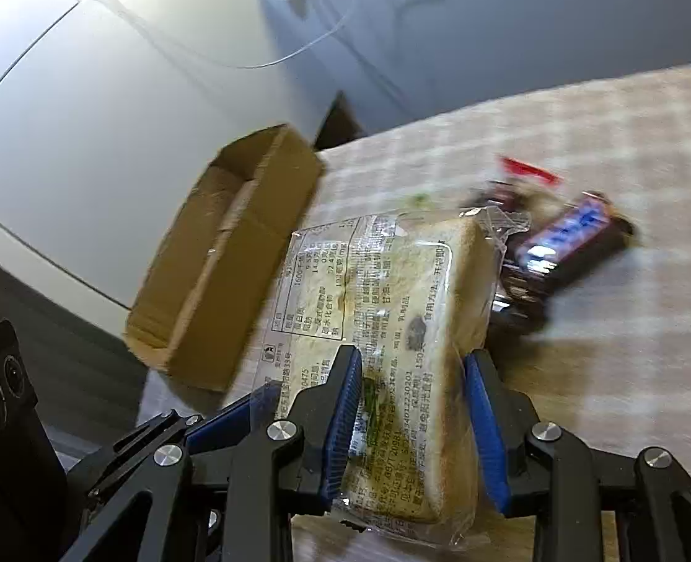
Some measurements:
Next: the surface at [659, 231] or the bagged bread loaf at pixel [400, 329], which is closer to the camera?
The bagged bread loaf at pixel [400, 329].
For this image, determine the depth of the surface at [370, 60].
27.4 inches.
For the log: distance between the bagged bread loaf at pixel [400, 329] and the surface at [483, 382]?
1.3 inches.
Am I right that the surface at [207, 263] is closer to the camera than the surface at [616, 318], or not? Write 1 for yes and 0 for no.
0
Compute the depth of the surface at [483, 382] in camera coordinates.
3.7 inches.
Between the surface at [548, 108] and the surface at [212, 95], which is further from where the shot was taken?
The surface at [212, 95].
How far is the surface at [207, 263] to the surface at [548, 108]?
15.6 inches.
